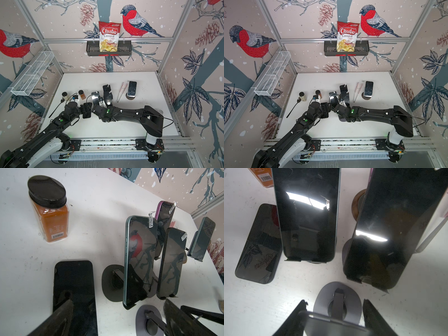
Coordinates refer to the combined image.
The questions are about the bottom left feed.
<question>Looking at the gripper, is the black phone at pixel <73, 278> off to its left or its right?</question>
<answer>left</answer>
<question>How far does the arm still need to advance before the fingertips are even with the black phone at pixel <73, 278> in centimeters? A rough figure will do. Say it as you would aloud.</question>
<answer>eight centimetres</answer>
